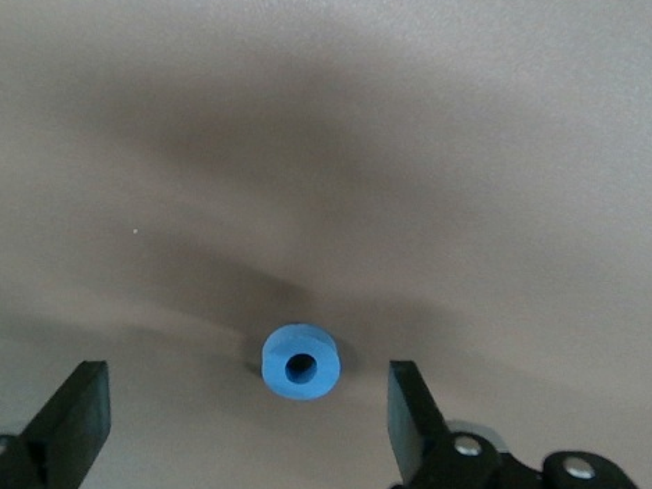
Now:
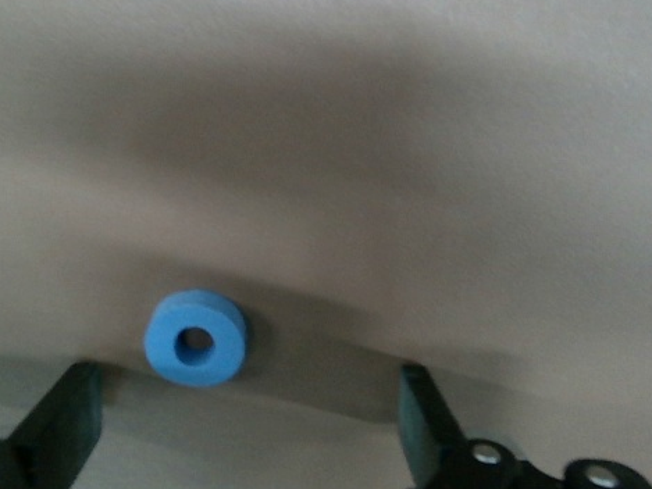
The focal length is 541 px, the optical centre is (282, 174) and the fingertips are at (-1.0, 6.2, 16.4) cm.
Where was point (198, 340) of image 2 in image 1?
[302, 362]
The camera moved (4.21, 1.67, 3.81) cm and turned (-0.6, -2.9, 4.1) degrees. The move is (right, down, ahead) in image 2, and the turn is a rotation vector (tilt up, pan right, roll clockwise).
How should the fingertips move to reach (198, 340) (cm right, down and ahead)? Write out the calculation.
Match in image 1: (302, 362)
Lens distortion: small
Without the rotation = (302, 362) rotated by (0.6, 2.9, -4.1) degrees = (343, 353)
Parallax in x = 343 − 198 = 145 px
Pixels from centre = 343 − 282 = 61 px
Depth = (focal length × move right − pixels from centre × move ahead) ÷ parallax = (541 × 4.21 − 61 × 3.81) ÷ 145 = (2277.61 − 232.41) ÷ 145 = 2045.2 ÷ 145 = 14.1 cm
Right of the camera = (x − centre x) × depth ÷ focal length = (198 − 282) × 14.1 ÷ 541 = -2.2 cm
Down from the camera = (y − centre y) × depth ÷ focal length = (340 − 174) × 14.1 ÷ 541 = 4.3 cm
Offset = (right, down, depth) − fingertips = (-2.2, 4.3, 14.1) − (-1.0, 6.2, 16.4) = (-1.2, -1.9, -2.3) cm
Between the fingers? no
